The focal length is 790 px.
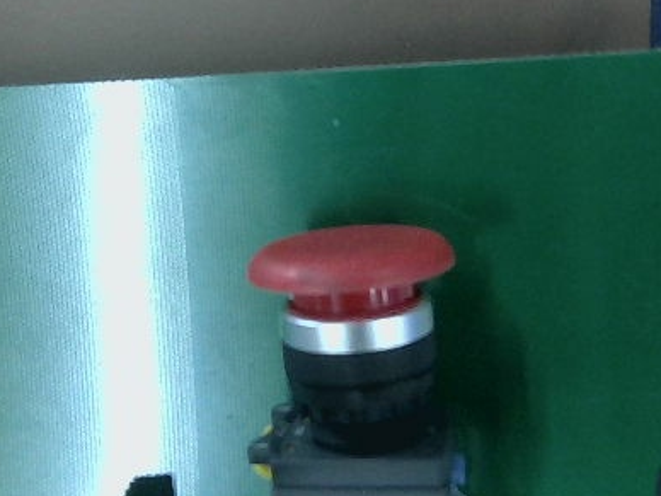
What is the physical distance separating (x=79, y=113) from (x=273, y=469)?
3.51 inches

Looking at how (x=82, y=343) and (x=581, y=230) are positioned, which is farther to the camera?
(x=82, y=343)

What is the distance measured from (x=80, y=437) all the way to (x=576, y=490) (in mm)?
112

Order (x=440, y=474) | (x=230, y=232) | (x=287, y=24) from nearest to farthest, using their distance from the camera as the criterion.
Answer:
(x=440, y=474) < (x=230, y=232) < (x=287, y=24)

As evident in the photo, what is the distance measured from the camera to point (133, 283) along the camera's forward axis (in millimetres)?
182

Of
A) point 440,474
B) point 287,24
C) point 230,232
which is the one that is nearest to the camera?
point 440,474

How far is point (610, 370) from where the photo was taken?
16.6 cm

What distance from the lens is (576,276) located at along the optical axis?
0.165 meters

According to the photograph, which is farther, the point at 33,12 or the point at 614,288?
the point at 33,12

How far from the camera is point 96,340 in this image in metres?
0.186

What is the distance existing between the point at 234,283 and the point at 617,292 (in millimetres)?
82

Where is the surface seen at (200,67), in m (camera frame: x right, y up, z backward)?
(-0.040, 0.056, -0.245)

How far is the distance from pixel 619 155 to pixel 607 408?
5.3cm

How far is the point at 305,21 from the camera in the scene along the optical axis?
0.237 meters

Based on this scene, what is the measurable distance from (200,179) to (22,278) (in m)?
0.049

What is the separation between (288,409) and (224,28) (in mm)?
128

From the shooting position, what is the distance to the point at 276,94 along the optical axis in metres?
0.170

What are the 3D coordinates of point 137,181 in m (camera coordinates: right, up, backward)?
(-0.043, 0.015, -0.179)

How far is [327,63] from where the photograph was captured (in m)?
0.238

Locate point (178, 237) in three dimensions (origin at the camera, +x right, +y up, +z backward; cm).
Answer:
(-3.4, 0.2, -17.9)

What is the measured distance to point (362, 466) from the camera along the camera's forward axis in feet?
0.500

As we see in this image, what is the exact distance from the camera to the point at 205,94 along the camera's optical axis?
0.566ft

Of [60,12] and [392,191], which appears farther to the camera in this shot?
[60,12]
